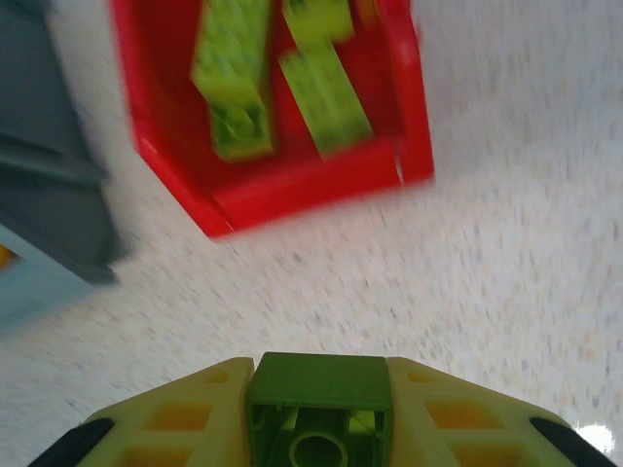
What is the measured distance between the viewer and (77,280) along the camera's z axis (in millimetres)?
199

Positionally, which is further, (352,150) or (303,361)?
(352,150)

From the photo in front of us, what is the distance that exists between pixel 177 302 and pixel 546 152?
0.745 feet

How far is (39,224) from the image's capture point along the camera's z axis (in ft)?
0.63

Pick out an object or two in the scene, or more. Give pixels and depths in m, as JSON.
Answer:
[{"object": "red bin", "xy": [291, 190], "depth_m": 0.183}, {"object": "green brick", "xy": [316, 399], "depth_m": 0.080}]

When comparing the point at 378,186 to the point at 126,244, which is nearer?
the point at 378,186

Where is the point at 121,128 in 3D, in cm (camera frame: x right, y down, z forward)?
(-13.0, -7.4, 25.7)

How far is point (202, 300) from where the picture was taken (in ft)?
0.78

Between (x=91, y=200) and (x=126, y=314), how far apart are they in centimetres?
7.7

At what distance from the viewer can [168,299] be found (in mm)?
242

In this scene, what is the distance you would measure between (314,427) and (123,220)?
21.9 centimetres

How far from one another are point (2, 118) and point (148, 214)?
0.09 meters

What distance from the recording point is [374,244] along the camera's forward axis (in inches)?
8.37

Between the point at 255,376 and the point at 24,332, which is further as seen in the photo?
the point at 24,332

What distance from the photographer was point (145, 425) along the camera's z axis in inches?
2.45

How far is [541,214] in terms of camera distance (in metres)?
0.19

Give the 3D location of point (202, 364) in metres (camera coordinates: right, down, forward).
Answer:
(-0.068, 0.078, 0.235)

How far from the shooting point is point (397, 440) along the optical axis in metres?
0.07
